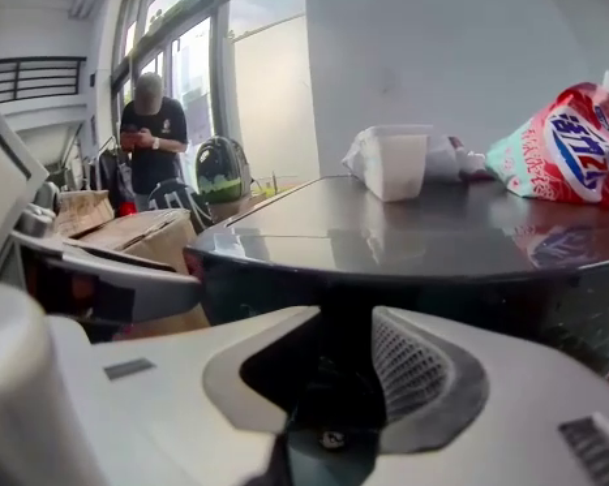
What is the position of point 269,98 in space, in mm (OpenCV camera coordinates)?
(-300, -1023, 1205)

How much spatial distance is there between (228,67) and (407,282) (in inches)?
76.15

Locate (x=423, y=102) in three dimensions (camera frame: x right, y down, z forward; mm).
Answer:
(515, -631, 634)

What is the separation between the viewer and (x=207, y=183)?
3.767ft

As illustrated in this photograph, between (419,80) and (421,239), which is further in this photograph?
(419,80)

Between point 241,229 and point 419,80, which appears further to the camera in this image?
point 419,80

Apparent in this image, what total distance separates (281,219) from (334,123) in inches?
32.88

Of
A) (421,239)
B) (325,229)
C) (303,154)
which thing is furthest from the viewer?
(303,154)

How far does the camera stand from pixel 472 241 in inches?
4.40

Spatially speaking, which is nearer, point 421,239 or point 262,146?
point 421,239

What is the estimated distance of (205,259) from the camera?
183 millimetres

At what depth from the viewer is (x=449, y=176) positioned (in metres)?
0.270

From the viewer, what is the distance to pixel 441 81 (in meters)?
0.553

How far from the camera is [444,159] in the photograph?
0.860ft

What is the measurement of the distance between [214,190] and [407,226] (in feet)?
4.008

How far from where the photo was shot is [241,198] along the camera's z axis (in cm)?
123.4

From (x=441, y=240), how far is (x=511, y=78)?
44.20 inches

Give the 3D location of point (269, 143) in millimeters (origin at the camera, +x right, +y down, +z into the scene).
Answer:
(-283, -718, 1351)

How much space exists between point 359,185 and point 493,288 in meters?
0.319

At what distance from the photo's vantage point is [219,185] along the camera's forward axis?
1.153 meters

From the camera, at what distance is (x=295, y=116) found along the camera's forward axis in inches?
46.58

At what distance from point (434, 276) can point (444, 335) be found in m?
0.042

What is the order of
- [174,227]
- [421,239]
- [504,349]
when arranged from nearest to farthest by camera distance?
[504,349] → [421,239] → [174,227]
